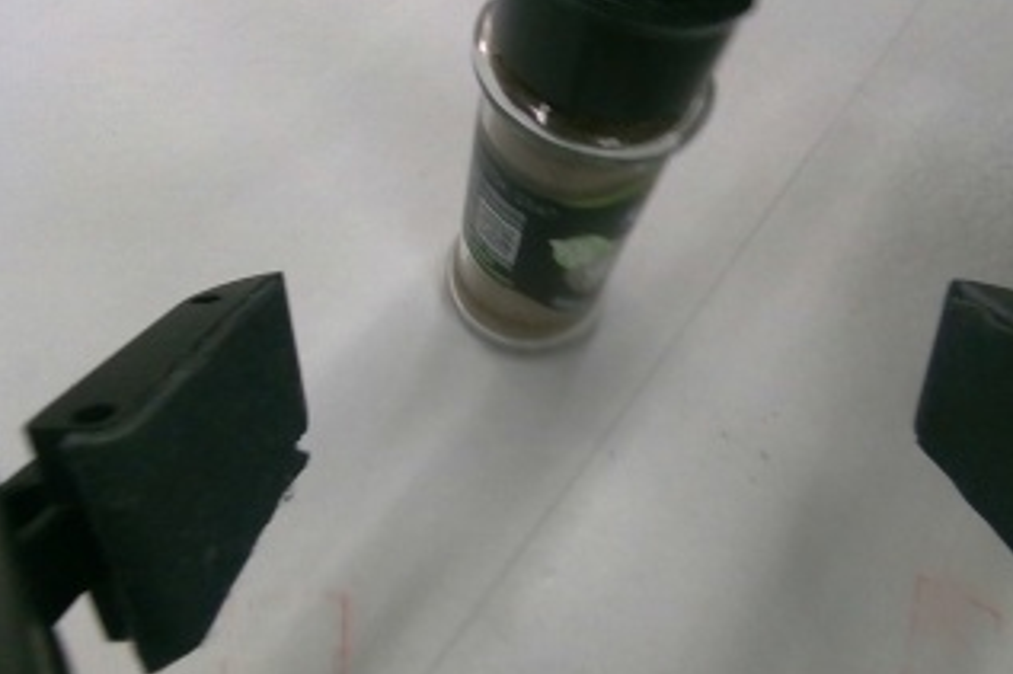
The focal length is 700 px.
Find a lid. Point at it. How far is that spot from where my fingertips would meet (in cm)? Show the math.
Where the fingertips would meet: at (599, 344), depth: about 10.8 cm
Lid: at (608, 49), depth: about 9.8 cm
Ahead = object depth - fingertip depth = 9.8 - 10.8 = -1.0 cm
Right of the fingertips: about 0.1 cm
Down from the fingertips: about -4.1 cm
Straight-line distance = sqrt(ahead^2 + right^2 + down^2) = sqrt((-1.0)^2 + 0.1^2 + (-4.1)^2) = 4.2 cm
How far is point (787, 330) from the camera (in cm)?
19.9
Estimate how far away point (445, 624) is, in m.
0.147
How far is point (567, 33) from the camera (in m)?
0.099
